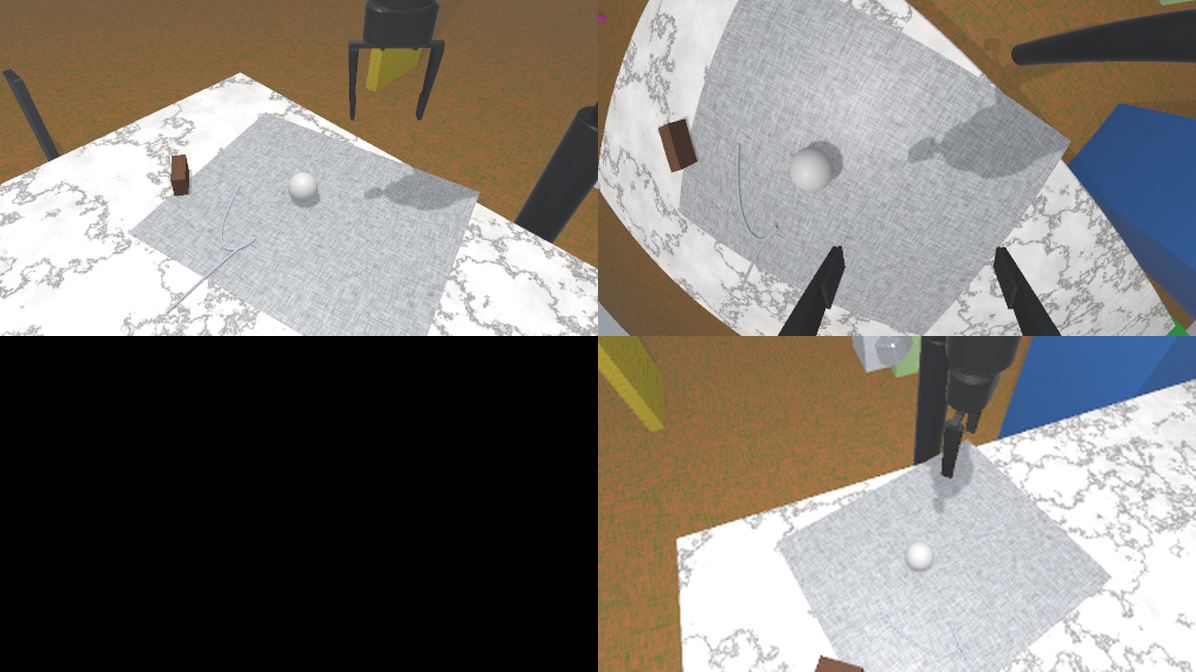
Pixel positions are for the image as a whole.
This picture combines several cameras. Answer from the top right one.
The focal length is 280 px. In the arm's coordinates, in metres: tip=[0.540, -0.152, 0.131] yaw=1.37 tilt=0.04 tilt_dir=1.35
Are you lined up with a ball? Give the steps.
Ball: pixel (811, 169)
Where the gripper would land: (913, 166)
Error right in the picture ~ -0.090 m
Error up in the picture ~ 0.009 m
Picture right, in the arm's axes = (cos(yaw), sin(yaw)) = (cos(1.37), sin(1.37)) = (0.199, 0.980)
Picture up, in the arm's axes = (-sin(yaw), cos(yaw)) = (-0.980, 0.199)
Move = error right * picture right + error up * picture up = -0.090 * (0.199, 0.980) + 0.009 * (-0.980, 0.199) = (-0.027, -0.086) m
Target = tip + move = (0.540, -0.152) + (-0.027, -0.086) = (0.513, -0.238) m
Distance to move = sqrt((-0.027)**2 + (-0.086)**2) = 0.090 m
Lined up (within 0.02 m)? 0.090 >= 0.02, so no
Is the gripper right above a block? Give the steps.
Block: pixel (678, 145)
Where the gripper would land: (913, 166)
Error right in the picture ~ -0.270 m
Error up in the picture ~ 0.030 m
Picture right, in the arm's axes = (cos(yaw), sin(yaw)) = (cos(1.37), sin(1.37)) = (0.199, 0.980)
Picture up, in the arm's axes = (-sin(yaw), cos(yaw)) = (-0.980, 0.199)
Move = error right * picture right + error up * picture up = -0.270 * (0.199, 0.980) + 0.030 * (-0.980, 0.199) = (-0.083, -0.259) m
Target = tip + move = (0.540, -0.152) + (-0.083, -0.259) = (0.457, -0.411) m
Distance to move = sqrt((-0.083)**2 + (-0.259)**2) = 0.272 m
Lined up (within 0.02 m)? 0.272 >= 0.02, so no
